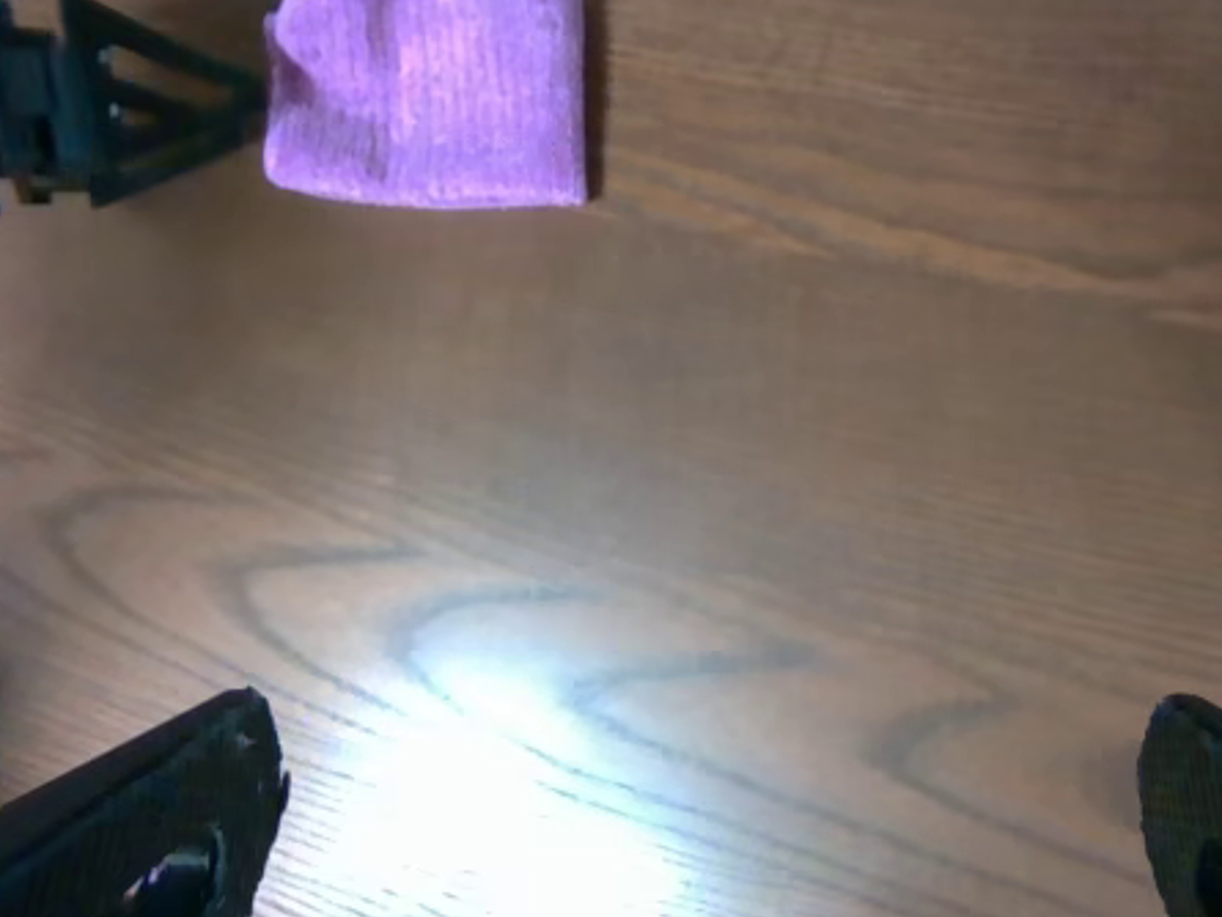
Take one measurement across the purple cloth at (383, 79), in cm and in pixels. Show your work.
Real size ≈ 14.6 cm
Edge pixels: (272, 81), (579, 77)
Apparent size = √((579 - 272)² + (81 - 77)²) = 307 px
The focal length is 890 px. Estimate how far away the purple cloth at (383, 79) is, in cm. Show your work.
Depth = focal length × real size / apparent size = 890 × 14.6 / 307 = 42.3 cm
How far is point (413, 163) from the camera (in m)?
0.430
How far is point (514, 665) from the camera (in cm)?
42.0
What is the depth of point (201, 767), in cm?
8.2
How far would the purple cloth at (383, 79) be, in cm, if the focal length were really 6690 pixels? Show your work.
Depth = focal length × real size / apparent size = 6690 × 14.6 / 307 = 318.2 cm
